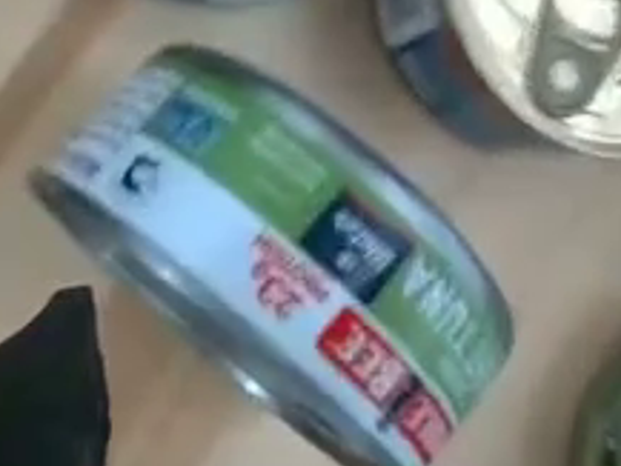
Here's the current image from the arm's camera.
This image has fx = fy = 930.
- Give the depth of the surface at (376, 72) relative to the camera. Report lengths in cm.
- Approx. 22.0 centimeters
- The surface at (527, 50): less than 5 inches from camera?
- No
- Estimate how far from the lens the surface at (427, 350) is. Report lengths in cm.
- Approx. 13.6 centimeters
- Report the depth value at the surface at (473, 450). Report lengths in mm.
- Approx. 229 millimeters
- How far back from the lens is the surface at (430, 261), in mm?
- Approx. 136 millimeters
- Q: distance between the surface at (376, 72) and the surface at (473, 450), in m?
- Approx. 0.094 meters
